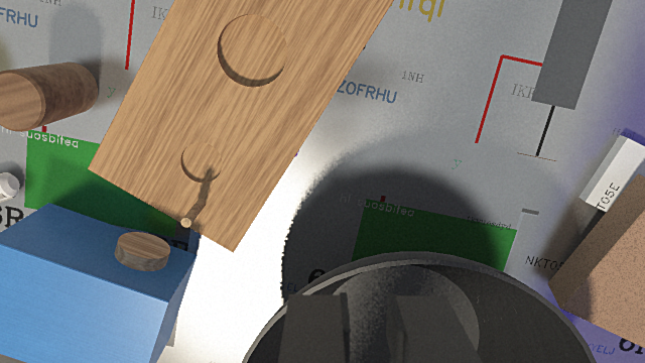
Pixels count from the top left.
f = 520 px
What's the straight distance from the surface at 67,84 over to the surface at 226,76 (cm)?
Around 8.4 centimetres.
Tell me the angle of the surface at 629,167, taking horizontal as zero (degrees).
Around 0 degrees.
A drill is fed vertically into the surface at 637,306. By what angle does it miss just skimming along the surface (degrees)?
Around 81 degrees.
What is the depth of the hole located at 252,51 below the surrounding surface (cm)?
Around 0.7 centimetres.
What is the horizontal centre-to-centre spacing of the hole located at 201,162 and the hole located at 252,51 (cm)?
Around 7.3 centimetres.
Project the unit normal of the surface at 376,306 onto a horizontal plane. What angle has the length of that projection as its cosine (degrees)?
Around 90 degrees.
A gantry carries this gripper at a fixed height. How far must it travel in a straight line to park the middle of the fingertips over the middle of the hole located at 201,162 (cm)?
Around 9.0 centimetres.
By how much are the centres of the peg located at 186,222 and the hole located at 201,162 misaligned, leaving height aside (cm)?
Around 2.5 centimetres.
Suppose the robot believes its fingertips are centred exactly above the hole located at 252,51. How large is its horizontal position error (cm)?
Around 7.4 centimetres.
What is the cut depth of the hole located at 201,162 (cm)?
Around 0.3 centimetres.
